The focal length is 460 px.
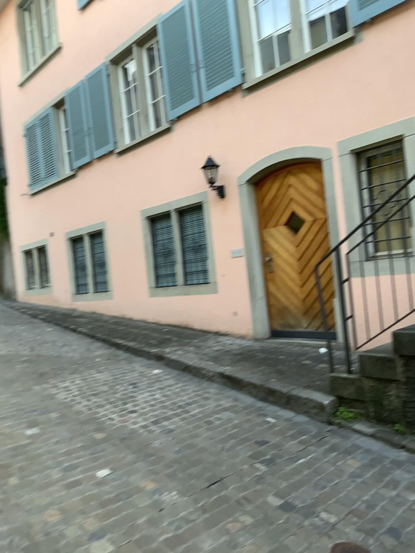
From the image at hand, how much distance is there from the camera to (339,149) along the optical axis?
4.72 meters

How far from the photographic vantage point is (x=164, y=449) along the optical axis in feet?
10.5

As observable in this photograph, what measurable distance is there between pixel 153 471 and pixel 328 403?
1532 mm

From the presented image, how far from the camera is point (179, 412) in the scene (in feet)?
12.6

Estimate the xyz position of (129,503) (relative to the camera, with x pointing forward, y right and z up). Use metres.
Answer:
(2.54, -0.43, -1.26)

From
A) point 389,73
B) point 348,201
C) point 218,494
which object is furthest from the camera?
point 348,201

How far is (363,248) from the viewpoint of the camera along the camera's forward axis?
4488 mm

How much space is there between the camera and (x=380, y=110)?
14.5ft

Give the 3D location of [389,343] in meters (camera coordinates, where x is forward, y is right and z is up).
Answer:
(3.50, 1.37, -0.52)

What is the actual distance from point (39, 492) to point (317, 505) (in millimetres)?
1577

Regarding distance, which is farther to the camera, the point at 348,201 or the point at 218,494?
the point at 348,201

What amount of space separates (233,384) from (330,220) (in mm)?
2005

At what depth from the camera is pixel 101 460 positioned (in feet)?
9.95

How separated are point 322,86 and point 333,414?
3.34 meters

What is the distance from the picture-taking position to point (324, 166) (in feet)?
16.2

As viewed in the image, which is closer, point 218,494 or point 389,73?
point 218,494

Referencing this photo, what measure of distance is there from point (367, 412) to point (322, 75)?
11.2 feet

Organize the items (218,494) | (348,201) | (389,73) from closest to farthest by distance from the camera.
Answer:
1. (218,494)
2. (389,73)
3. (348,201)

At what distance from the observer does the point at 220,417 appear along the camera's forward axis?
3734mm

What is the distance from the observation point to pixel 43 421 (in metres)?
3.66

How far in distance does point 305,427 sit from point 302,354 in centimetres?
135

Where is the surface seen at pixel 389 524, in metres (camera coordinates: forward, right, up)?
(2.36, 0.92, -1.28)
